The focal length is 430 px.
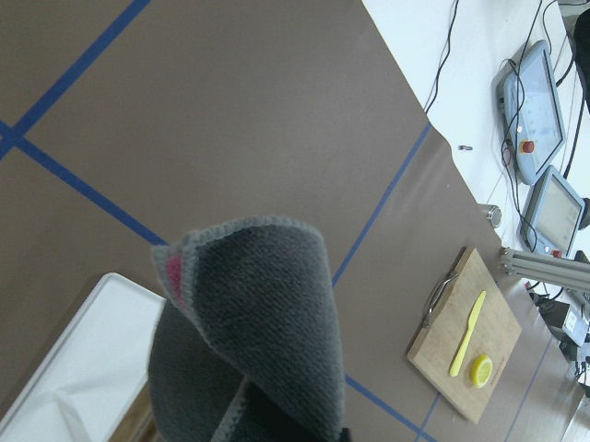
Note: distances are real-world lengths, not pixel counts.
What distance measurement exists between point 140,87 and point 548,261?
776mm

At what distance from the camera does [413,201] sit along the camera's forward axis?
2.255 ft

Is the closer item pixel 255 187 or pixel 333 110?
pixel 255 187

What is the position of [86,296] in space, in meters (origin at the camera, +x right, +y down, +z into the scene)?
(-0.198, 0.070, 0.405)

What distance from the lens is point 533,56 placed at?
1.010m

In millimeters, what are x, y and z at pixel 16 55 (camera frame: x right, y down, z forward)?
(-226, -136, 345)

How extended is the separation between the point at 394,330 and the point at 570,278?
36.3 cm

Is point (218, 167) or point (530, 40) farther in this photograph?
point (530, 40)

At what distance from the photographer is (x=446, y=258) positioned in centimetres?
76.8

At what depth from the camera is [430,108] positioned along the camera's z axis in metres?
0.849

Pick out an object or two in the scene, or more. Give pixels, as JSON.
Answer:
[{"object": "dark grey cloth", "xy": [258, 331]}]

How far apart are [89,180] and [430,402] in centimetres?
71.7

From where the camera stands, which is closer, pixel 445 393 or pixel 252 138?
pixel 252 138

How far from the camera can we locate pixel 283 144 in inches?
20.41

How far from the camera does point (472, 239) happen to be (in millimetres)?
813

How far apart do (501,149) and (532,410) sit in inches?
27.16

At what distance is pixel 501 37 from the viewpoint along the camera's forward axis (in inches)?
37.95

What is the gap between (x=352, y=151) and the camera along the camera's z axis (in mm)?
591
